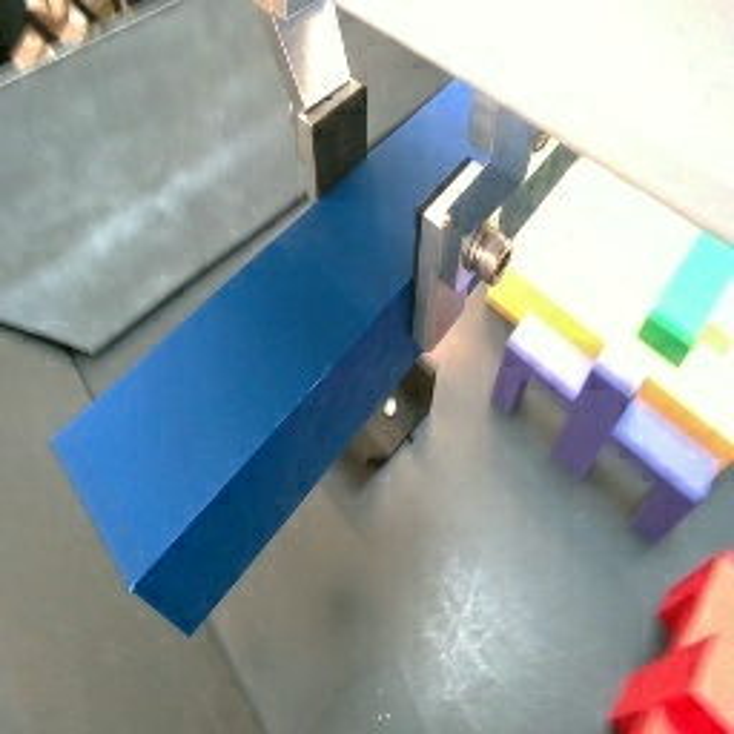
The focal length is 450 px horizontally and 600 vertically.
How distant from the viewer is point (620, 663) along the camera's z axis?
0.318 m

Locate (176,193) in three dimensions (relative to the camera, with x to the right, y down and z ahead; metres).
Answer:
(-0.201, -0.143, 0.490)

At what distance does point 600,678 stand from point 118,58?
0.611 m

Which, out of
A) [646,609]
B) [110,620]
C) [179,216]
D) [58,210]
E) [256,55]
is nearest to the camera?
[110,620]

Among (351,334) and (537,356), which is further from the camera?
(537,356)

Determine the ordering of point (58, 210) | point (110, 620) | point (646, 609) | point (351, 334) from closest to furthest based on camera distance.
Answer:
point (351, 334) < point (110, 620) < point (646, 609) < point (58, 210)

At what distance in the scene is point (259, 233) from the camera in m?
0.537

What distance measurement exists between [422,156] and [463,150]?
0.53 inches

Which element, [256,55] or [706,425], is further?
[256,55]

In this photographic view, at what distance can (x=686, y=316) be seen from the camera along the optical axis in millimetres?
357

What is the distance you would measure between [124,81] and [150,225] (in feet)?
0.380

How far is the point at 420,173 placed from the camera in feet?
0.468

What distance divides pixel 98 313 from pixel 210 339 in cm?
41.1

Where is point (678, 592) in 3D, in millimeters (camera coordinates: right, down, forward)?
(230, 122, 320)

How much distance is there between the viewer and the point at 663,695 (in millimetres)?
251

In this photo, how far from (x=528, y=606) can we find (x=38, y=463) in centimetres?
39.6

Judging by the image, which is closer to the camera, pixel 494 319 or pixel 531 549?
pixel 531 549

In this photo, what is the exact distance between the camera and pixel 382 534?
1.203ft

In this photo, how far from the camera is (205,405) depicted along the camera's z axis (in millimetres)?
104

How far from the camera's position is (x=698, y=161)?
5.1cm

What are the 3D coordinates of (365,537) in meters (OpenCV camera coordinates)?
(0.006, 0.105, 0.366)

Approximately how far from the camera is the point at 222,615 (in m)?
0.341

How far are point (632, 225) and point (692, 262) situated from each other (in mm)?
79
